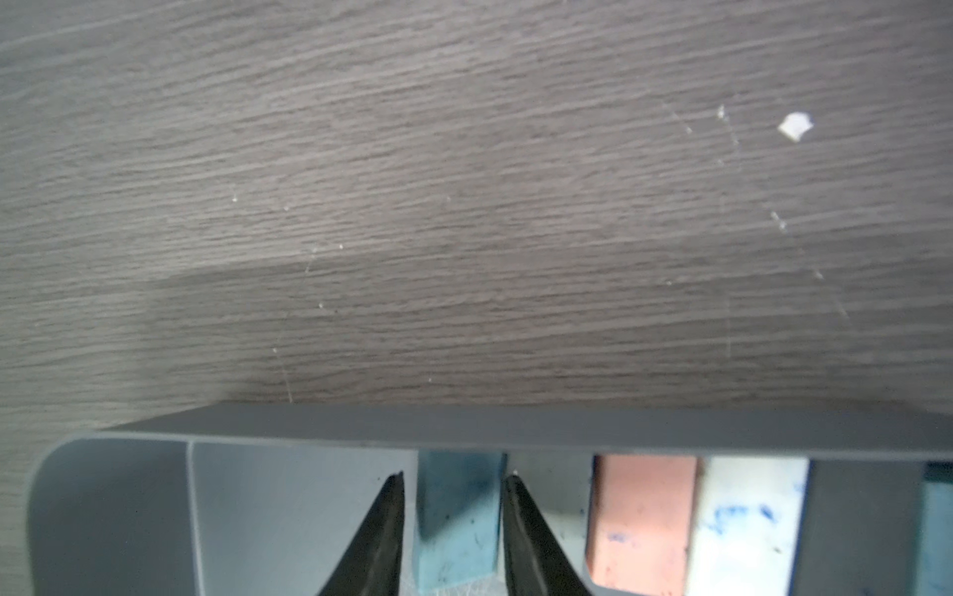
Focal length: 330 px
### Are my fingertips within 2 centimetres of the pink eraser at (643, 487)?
Nope

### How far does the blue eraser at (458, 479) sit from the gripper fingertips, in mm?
~6 millimetres

